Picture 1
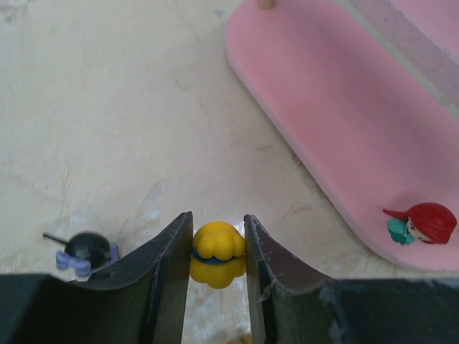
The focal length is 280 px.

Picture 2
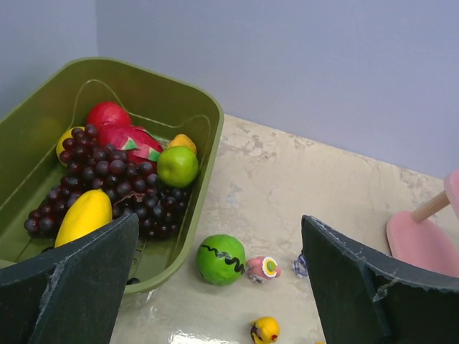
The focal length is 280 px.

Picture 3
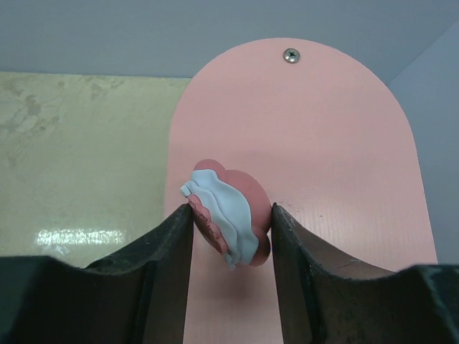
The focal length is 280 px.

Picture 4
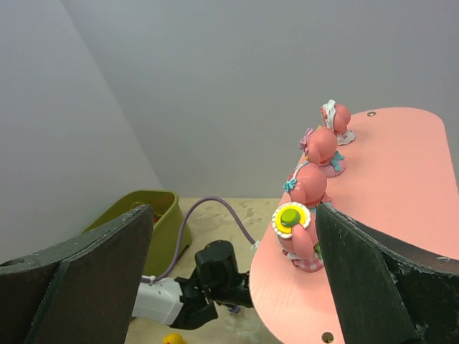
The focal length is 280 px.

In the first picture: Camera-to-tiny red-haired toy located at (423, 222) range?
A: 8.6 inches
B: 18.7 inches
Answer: A
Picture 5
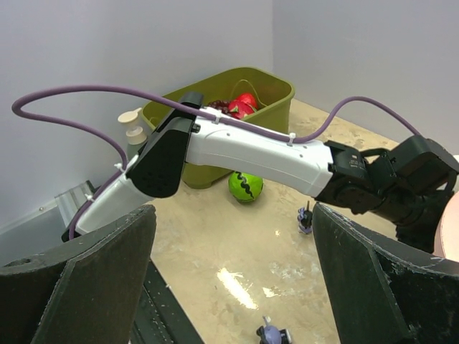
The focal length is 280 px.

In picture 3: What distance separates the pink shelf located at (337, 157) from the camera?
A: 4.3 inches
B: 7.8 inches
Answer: B
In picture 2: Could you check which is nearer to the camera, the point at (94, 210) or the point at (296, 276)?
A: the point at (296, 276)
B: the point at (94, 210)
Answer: B
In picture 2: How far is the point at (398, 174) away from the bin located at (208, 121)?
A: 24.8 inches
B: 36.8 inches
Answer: A
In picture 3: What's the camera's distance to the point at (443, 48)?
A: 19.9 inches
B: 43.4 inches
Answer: A
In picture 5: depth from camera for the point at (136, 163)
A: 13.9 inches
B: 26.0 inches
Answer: A
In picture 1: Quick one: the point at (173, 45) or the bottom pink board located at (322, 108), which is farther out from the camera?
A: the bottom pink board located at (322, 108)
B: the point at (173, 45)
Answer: B
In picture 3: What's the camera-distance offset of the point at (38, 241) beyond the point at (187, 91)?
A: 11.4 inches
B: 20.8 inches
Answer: A
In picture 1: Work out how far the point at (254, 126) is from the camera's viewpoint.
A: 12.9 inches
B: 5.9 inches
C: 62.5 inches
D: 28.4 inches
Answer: A
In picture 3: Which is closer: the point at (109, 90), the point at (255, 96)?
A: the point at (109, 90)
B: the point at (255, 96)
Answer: B
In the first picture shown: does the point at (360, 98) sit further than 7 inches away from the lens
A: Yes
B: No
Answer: A
